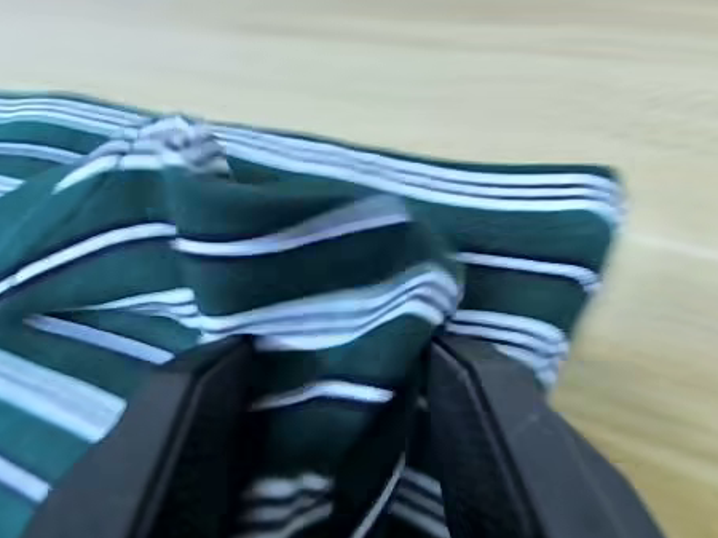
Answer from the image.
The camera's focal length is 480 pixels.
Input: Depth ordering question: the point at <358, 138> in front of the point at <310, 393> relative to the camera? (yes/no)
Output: no
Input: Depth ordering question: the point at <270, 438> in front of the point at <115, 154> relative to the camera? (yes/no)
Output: yes
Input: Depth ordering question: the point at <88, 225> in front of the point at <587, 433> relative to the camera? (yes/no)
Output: no
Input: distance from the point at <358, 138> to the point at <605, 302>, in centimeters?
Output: ~8.2 centimeters
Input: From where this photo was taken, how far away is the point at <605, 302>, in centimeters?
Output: 10.5 centimeters.
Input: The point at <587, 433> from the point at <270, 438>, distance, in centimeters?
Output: Around 6.1 centimeters, point to point.
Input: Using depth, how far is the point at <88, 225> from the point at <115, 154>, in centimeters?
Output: Estimated: 1.8 centimeters.
